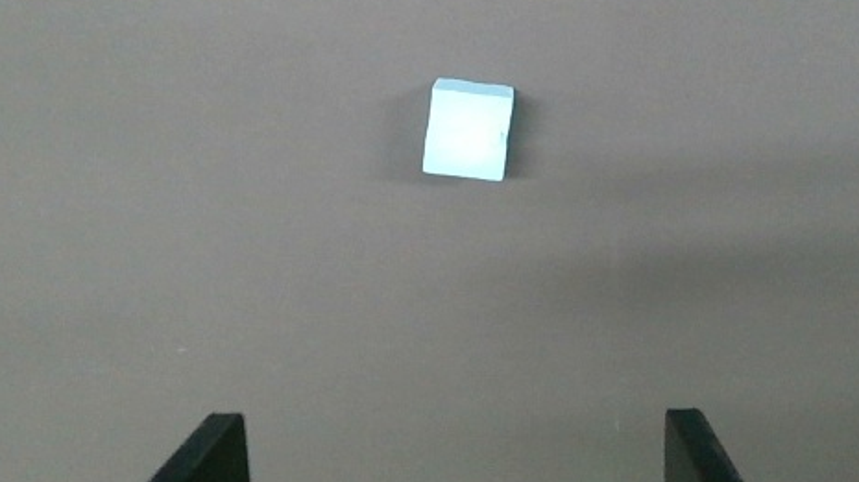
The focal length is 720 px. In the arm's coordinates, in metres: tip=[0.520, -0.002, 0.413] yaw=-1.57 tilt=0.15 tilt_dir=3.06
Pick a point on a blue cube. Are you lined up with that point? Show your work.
Blue cube: at (468, 130)
Going straight down, the gripper lands at: (496, 152)
Offset right in the image ≈ -0.020 m
Offset up in the image ≈ 0.017 m
Image right, in the arm's axes = (cos(yaw), sin(yaw)) = (cos(-1.57), sin(-1.57)) = (0.001, -1.000)
Image up, in the arm's axes = (-sin(yaw), cos(yaw)) = (1.000, 0.001)
Move = offset right × image right + offset up × image up = -0.020 × (0.001, -1.000) + 0.017 × (1.000, 0.001) = (0.017, 0.020) m
Target = tip + move = (0.520, -0.002) + (0.017, 0.020) = (0.537, 0.018) m
Distance to move = √(0.017² + 0.020²) = 0.026 m
Lined up (within 0.02 m)? 0.026 ≥ 0.02, so no
